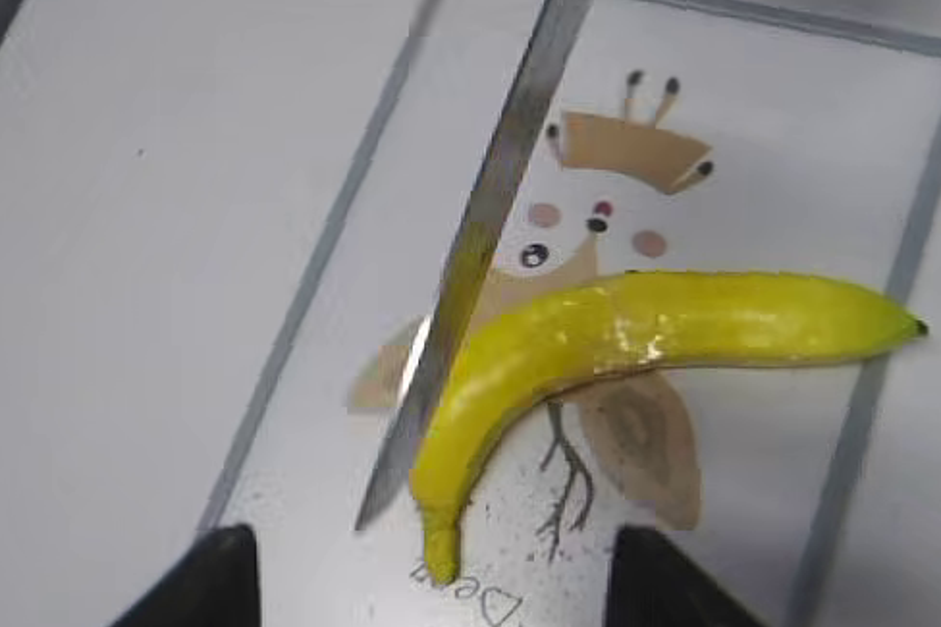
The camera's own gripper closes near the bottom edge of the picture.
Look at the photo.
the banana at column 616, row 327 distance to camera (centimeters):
33
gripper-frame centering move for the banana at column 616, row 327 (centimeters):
7 to the right, 4 down
